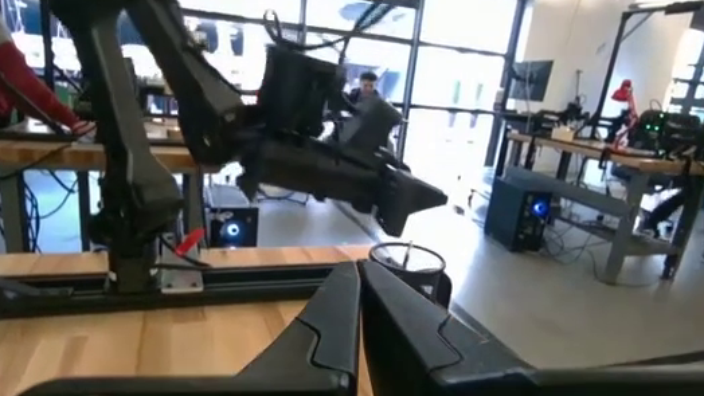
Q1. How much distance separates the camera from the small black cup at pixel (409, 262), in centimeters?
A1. 50.8 cm

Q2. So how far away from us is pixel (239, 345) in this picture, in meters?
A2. 0.464 m

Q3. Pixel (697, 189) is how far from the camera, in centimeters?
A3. 299.6 cm

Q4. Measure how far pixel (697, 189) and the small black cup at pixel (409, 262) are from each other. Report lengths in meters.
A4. 3.326 m

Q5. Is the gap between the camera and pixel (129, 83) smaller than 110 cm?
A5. yes

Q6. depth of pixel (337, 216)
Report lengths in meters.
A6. 3.497 m

